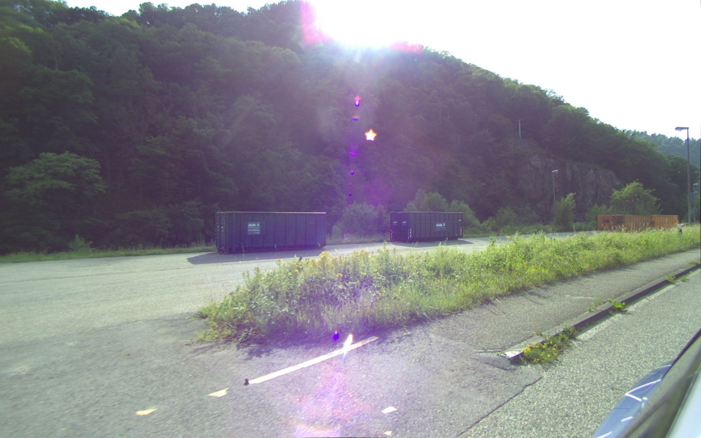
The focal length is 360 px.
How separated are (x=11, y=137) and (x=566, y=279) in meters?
72.0

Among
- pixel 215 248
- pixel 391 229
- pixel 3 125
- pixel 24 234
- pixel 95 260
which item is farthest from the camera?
pixel 3 125

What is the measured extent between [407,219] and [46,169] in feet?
194

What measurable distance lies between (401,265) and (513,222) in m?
55.7

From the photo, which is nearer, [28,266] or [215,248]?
[28,266]

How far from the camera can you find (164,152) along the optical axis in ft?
208

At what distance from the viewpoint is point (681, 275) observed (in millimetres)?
9089

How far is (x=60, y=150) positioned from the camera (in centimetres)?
5984

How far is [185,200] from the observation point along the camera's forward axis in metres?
72.5

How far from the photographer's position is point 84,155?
6399cm

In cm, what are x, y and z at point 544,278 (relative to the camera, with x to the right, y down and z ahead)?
(418, 129, 762)

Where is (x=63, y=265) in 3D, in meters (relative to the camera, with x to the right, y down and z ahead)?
(-13.49, 2.31, 17.30)

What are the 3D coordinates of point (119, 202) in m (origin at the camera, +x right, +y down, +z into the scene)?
(-39.74, -2.20, 63.78)

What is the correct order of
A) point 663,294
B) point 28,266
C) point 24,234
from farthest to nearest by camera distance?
point 24,234
point 28,266
point 663,294

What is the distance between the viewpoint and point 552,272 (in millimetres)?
7931

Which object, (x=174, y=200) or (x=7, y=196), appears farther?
(x=174, y=200)

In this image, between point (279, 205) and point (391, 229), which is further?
point (279, 205)

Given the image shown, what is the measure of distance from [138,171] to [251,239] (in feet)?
167

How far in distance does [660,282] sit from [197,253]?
21639 millimetres

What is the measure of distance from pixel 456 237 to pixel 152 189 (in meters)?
56.4

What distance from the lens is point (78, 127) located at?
2515 inches

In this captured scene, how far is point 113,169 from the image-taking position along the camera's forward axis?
68.2 m

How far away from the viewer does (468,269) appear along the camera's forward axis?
7310 mm
